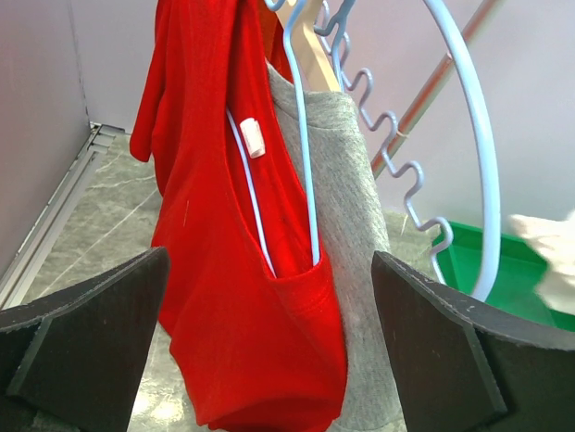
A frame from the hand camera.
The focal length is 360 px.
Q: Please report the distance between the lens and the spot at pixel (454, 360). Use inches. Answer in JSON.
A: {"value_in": 3.1}
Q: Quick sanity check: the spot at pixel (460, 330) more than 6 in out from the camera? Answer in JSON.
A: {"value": false}
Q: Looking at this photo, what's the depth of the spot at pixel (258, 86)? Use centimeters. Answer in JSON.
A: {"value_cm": 24.1}
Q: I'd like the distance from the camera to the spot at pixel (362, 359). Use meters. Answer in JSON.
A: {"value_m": 0.185}
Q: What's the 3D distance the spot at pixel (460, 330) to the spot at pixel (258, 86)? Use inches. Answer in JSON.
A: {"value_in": 8.1}
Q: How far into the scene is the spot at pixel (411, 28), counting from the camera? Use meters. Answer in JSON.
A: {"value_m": 0.520}
